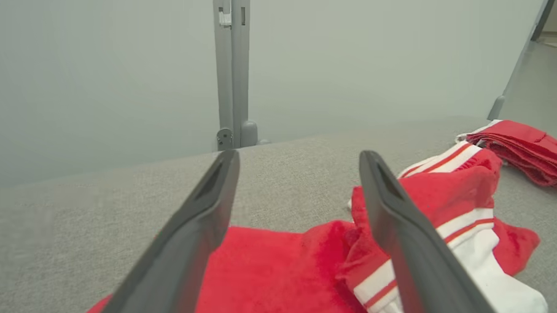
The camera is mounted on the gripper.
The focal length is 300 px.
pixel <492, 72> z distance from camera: 95.4 cm.
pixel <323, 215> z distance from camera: 28.1 cm.
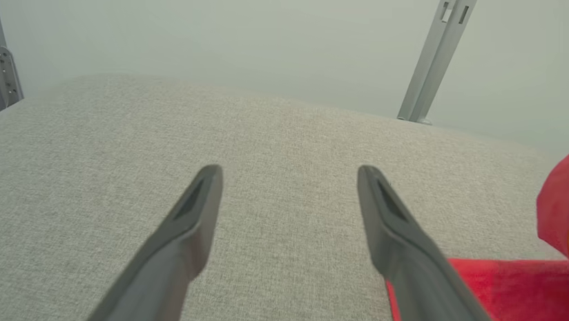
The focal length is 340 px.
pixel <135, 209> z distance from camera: 24.7 cm.
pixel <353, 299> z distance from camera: 21.6 cm.
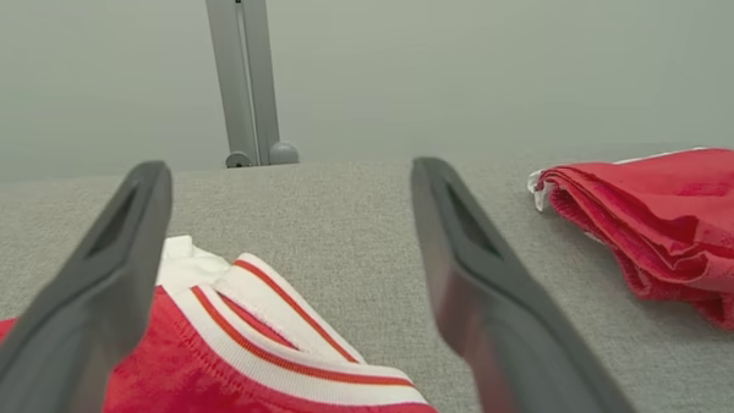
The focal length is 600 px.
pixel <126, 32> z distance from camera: 68.5 cm.
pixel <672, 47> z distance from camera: 75.1 cm.
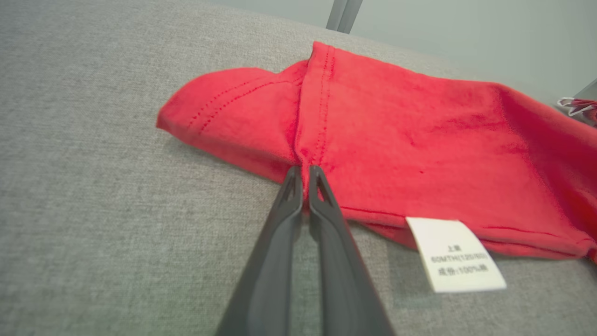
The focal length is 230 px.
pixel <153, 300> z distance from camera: 7.5 cm.
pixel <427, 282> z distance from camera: 10.2 cm.
